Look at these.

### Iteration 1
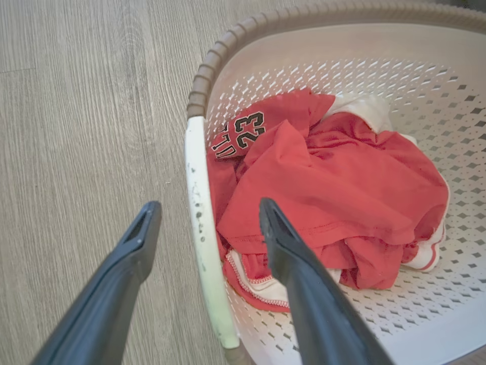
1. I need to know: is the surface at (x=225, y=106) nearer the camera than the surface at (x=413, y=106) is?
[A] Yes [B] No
[A]
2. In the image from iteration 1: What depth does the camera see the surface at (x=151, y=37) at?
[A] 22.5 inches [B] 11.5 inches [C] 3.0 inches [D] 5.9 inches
[B]

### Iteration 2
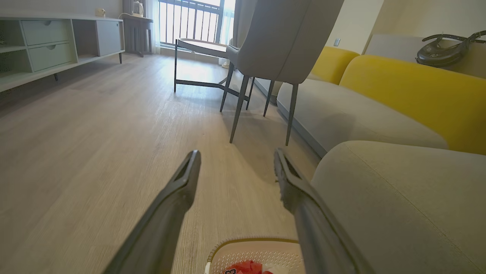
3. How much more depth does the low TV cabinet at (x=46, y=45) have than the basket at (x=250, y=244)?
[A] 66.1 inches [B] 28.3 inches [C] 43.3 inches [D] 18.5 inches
[B]
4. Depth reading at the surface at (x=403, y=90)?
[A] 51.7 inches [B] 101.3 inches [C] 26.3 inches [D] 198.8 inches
[A]
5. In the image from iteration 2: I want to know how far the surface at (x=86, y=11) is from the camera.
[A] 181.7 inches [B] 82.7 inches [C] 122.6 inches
[B]

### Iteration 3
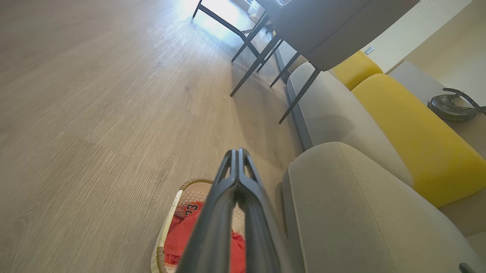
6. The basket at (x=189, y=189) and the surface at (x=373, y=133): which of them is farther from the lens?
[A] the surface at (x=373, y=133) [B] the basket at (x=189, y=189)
[A]

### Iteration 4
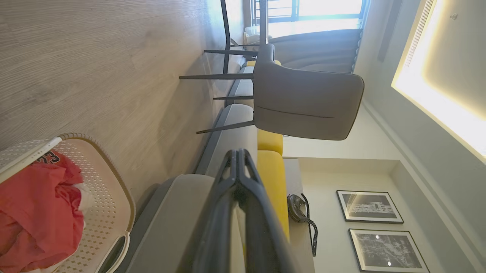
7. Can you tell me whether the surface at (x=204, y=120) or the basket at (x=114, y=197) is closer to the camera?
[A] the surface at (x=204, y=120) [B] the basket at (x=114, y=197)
[B]
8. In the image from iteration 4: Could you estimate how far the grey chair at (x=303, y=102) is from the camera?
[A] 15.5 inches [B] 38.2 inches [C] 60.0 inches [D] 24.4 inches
[B]
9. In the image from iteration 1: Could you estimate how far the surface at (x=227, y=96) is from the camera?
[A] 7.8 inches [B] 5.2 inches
[A]
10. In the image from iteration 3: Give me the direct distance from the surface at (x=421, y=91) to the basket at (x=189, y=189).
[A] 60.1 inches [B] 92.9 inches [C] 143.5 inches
[B]
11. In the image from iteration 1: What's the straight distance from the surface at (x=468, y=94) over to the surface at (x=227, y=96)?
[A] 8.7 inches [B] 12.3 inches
[A]
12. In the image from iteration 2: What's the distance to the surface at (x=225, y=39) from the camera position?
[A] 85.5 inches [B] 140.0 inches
[B]
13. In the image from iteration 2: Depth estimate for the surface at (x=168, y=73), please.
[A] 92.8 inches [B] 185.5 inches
[A]
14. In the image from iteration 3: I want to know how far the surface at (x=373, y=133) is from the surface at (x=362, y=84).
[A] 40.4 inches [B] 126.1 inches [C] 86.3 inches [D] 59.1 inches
[A]
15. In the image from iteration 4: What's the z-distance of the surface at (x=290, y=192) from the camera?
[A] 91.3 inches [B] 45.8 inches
[A]
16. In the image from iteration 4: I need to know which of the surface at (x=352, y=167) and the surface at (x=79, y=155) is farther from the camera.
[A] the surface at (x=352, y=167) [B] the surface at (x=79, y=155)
[A]
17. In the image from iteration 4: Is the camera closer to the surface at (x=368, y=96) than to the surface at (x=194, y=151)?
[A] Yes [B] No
[B]
